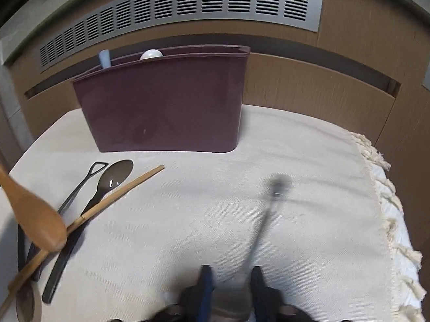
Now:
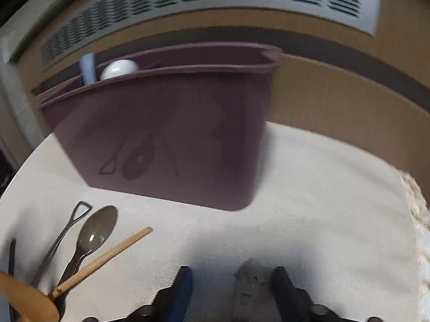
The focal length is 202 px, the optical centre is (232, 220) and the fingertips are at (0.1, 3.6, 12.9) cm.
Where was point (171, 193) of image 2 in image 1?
[174, 146]
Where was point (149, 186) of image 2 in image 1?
[155, 144]
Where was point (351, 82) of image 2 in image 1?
[303, 68]
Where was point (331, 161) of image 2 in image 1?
[294, 125]
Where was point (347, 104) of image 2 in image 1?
[302, 85]
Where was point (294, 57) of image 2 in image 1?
[259, 54]
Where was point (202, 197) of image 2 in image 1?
[198, 145]
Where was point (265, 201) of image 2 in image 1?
[246, 146]
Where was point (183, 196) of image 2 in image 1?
[184, 146]
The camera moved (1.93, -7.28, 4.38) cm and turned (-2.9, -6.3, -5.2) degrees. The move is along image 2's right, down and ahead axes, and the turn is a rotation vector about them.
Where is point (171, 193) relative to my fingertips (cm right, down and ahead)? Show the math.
Match in image 1: (174, 146)
Lens distortion: too large to triangulate
Depth ≈ 14.9 cm
Right of the camera ≈ -4.7 cm
Down from the camera ≈ -2.1 cm
From the fingertips = (right, down, depth) − fingertips = (-4.7, -2.1, 14.9) − (0.1, 3.6, 12.9) = (-4.8, -5.7, 2.0) cm
Between the fingers? no
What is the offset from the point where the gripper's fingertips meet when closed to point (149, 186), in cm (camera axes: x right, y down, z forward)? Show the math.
Match in image 1: (155, 144)
Lens distortion: too large to triangulate
Depth ≈ 14.7 cm
Right of the camera ≈ -6.5 cm
Down from the camera ≈ -2.6 cm
From the fingertips = (right, down, depth) − fingertips = (-6.5, -2.6, 14.7) − (0.1, 3.6, 12.9) = (-6.6, -6.2, 1.8) cm
Between the fingers? no
